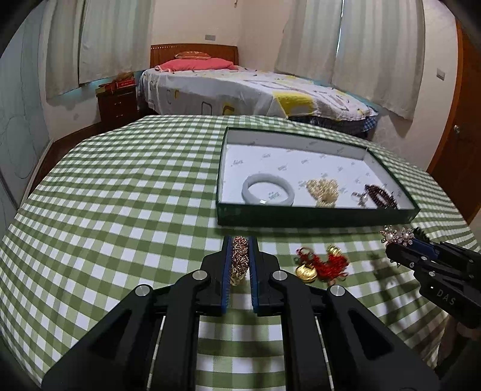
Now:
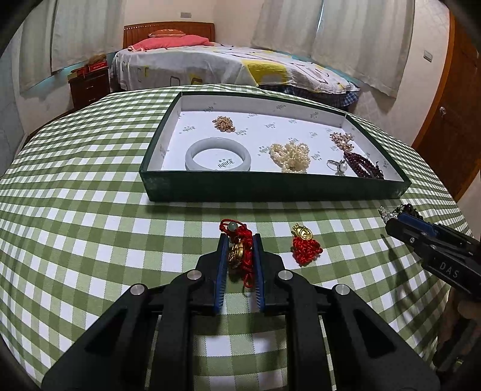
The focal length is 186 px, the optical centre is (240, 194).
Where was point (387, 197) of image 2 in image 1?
[399, 222]
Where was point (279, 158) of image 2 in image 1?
[315, 192]
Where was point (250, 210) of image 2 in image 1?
[296, 234]
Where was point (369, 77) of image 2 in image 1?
[387, 101]
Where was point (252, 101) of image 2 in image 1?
[288, 138]
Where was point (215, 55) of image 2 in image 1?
[247, 85]
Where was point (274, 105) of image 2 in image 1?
[307, 142]
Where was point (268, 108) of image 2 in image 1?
[301, 144]
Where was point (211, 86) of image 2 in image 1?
[247, 118]
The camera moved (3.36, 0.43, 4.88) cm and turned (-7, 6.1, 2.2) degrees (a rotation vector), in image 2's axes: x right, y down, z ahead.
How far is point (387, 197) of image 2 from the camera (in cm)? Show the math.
Match in image 1: (399, 222)
Lens distortion: too large to triangulate
Depth by eye ≈ 19.6 cm
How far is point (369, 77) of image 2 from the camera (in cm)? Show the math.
Match in image 1: (387, 101)
Lens distortion: too large to triangulate
Depth by eye ≈ 108.4 cm
